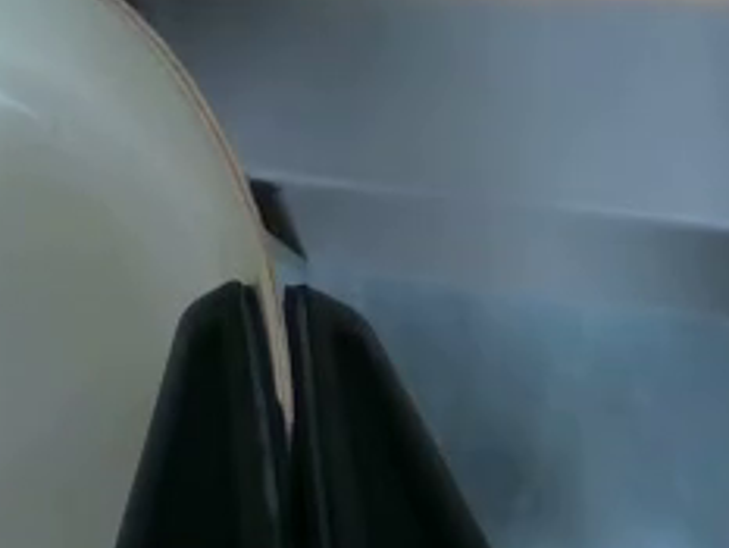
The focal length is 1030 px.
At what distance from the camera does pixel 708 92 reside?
48.2 centimetres

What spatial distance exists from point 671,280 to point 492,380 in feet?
0.64

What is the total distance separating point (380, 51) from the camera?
20.34 inches

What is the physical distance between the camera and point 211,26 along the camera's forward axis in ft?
1.78

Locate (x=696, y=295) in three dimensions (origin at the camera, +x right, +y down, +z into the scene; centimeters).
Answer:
(22.0, 1.7, 74.0)

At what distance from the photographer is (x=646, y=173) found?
48.3 centimetres

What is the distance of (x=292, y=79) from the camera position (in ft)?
1.73

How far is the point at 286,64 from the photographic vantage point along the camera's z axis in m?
0.53

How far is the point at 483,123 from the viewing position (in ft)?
1.65

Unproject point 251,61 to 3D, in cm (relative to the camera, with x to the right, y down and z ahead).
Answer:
(-5.9, -10.9, 53.2)

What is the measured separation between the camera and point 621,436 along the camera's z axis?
2.811ft

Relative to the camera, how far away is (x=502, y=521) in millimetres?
872

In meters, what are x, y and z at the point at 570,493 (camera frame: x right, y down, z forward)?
(0.165, 0.180, 0.861)
